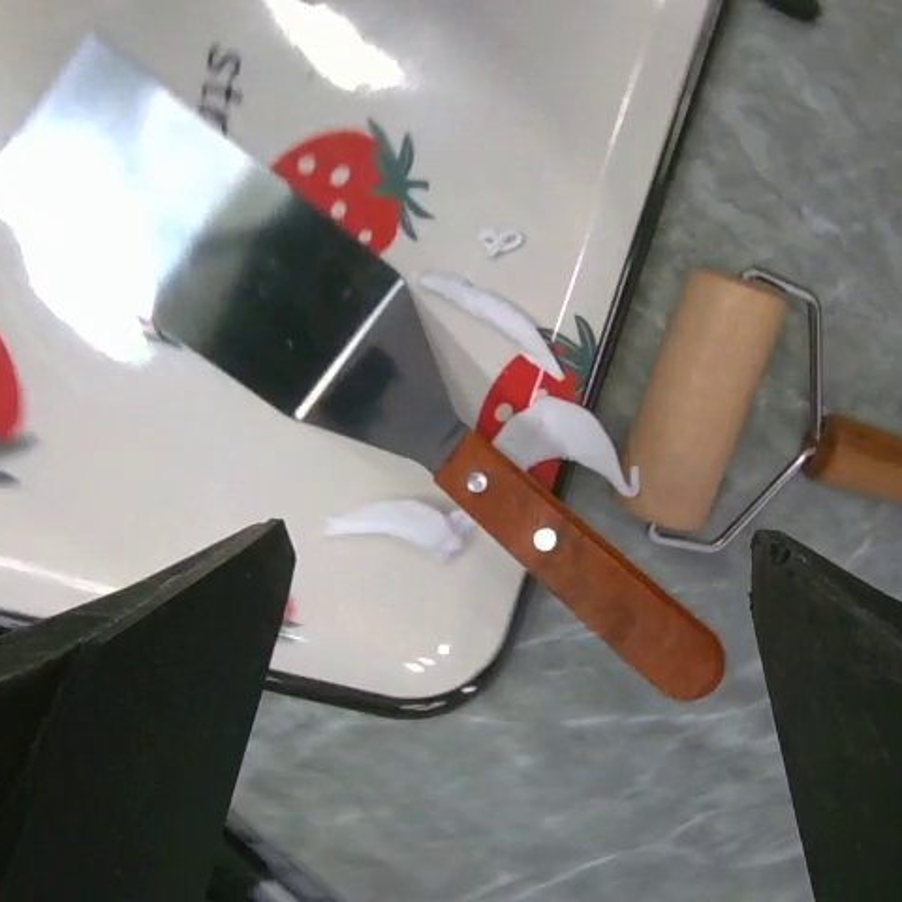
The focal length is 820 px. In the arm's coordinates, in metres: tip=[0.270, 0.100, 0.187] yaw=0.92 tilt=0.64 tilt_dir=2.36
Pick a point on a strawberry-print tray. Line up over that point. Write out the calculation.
Strawberry-print tray: at (51, 455)
Where the gripper would land: (489, 388)
Gap right in the image ≈ -0.171 m
Gap up in the image ≈ -0.023 m
Image right, in the arm's axes = (cos(yaw), sin(yaw)) = (cos(0.92), sin(0.92)) = (0.606, 0.796)
Image up, in the arm's axes = (-sin(yaw), cos(yaw)) = (-0.796, 0.606)
Move = gap right × image right + gap up × image up = -0.171 × (0.606, 0.796) + (-0.023) × (-0.796, 0.606) = (-0.085, -0.150) m
Goal = tip + move = (0.270, 0.100) + (-0.085, -0.150) = (0.185, -0.050) m
Length of the move = √((-0.085)² + (-0.150)²) = 0.172 m
Lined up before moving (within 0.02 m)? 0.172 ≥ 0.02, so no
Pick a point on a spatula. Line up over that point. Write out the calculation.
Spatula: at (279, 299)
Where the gripper would land: (489, 388)
Gap right in the image ≈ -0.079 m
Gap up in the image ≈ 0.035 m
Image right, in the arm's axes = (cos(yaw), sin(yaw)) = (cos(0.92), sin(0.92)) = (0.606, 0.796)
Image up, in the arm's axes = (-sin(yaw), cos(yaw)) = (-0.796, 0.606)
Move = gap right × image right + gap up × image up = -0.079 × (0.606, 0.796) + 0.035 × (-0.796, 0.606) = (-0.076, -0.042) m
Goal = tip + move = (0.270, 0.100) + (-0.076, -0.042) = (0.194, 0.058) m
Length of the move = √((-0.076)² + (-0.042)²) = 0.087 m
Lined up before moving (within 0.02 m)? 0.087 ≥ 0.02, so no
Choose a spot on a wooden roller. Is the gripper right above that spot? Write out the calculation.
Wooden roller: at (870, 461)
Where the gripper would land: (489, 388)
Gap right in the image ≈ 0.146 m
Gap up in the image ≈ -0.027 m
Image right, in the arm's axes = (cos(yaw), sin(yaw)) = (cos(0.92), sin(0.92)) = (0.606, 0.796)
Image up, in the arm's axes = (-sin(yaw), cos(yaw)) = (-0.796, 0.606)
Move = gap right × image right + gap up × image up = 0.146 × (0.606, 0.796) + (-0.027) × (-0.796, 0.606) = (0.110, 0.100) m
Goal = tip + move = (0.270, 0.100) + (0.110, 0.100) = (0.380, 0.200) m
Length of the move = √(0.110² + 0.100²) = 0.149 m
Lined up (within 0.02 m)? 0.149 ≥ 0.02, so no
